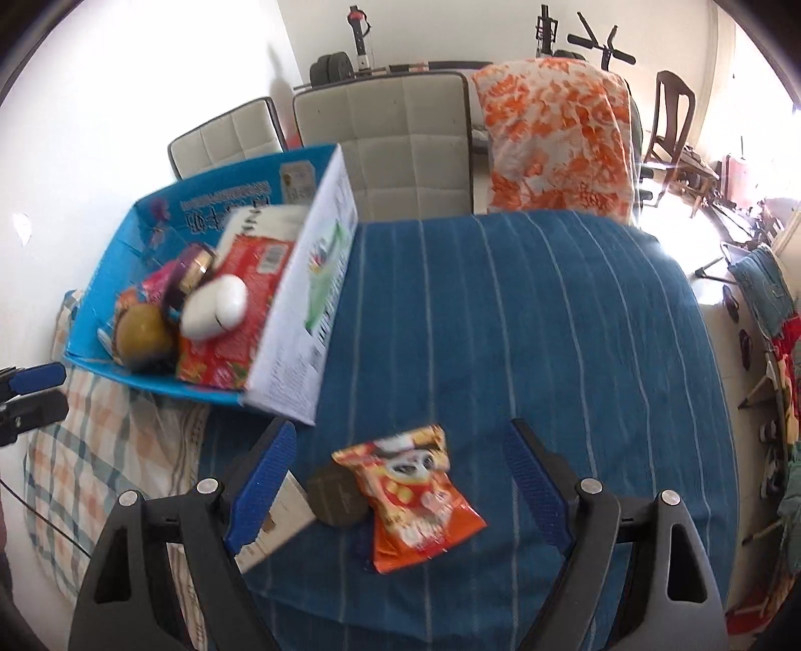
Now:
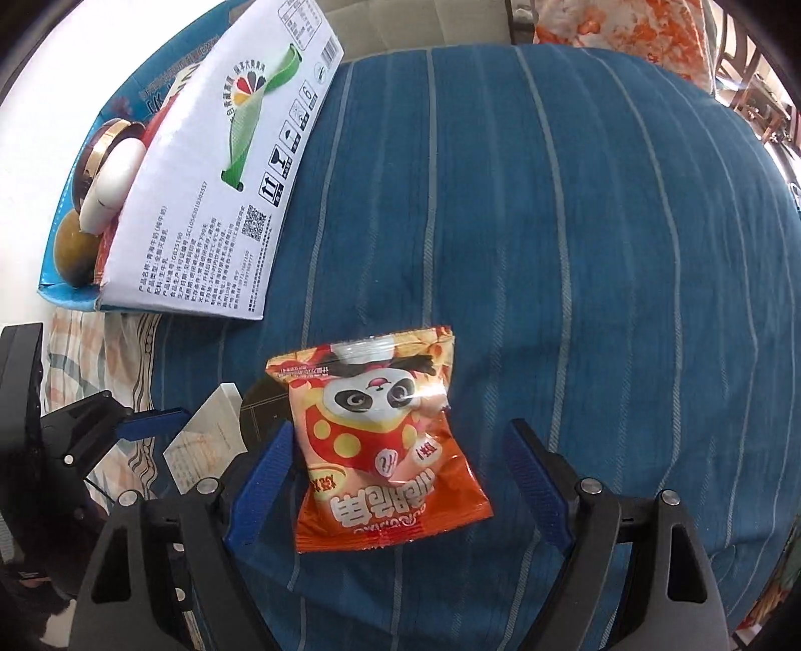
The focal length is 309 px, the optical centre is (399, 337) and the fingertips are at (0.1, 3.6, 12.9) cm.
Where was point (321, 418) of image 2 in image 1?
[390, 481]
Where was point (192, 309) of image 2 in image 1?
[287, 414]
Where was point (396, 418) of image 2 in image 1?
[428, 476]
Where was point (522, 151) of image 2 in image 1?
[484, 315]
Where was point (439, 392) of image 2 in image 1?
[446, 460]
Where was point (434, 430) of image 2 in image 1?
[442, 483]
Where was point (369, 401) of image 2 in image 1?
[413, 467]
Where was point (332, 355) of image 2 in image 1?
[376, 447]
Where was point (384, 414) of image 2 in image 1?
[423, 473]
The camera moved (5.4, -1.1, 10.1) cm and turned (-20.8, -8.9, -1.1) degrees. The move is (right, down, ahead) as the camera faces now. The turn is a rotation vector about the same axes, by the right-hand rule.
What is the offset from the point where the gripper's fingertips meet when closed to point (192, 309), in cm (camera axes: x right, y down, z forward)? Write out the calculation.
Match in image 1: (287, 414)
Lens distortion: too large to triangulate
Depth: about 13.3 cm
Right of the camera: about -10.6 cm
Down from the camera: about -1.4 cm
From the fingertips = (right, down, depth) - fingertips = (-10.6, -1.4, 13.3) - (0.1, 3.6, 12.9) = (-10.7, -5.0, 0.4) cm
Is that point where the fingertips would close? no
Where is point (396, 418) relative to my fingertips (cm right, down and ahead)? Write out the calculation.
Match in image 1: (428, 476)
Lens distortion: small
With the camera's turn undone = (428, 476) rotated by (20.8, 8.9, 1.1) degrees = (472, 358)
Shift in x = 472 - 396 = 76 px
Pixels from centre = 472 - 399 = 73 px
Depth = (focal length * move right - pixels from centre * move ahead) / shift = (309 * 5.4 - 73 * 10.1) / 76 = (1668.6 - 737.3) / 76 = 931.3 / 76 = 12.3 cm
Right of the camera = (x - centre x) * depth / focal length = (396 - 399) * 12.3 / 309 = -0.1 cm
Down from the camera = (y - centre y) * depth / focal length = (418 - 337) * 12.3 / 309 = 3.2 cm
From the fingertips = (right, down, depth) - fingertips = (-0.1, 3.2, 12.3) - (0.1, 3.6, 12.9) = (-0.2, -0.4, -0.6) cm
Is that point where the fingertips would close? yes
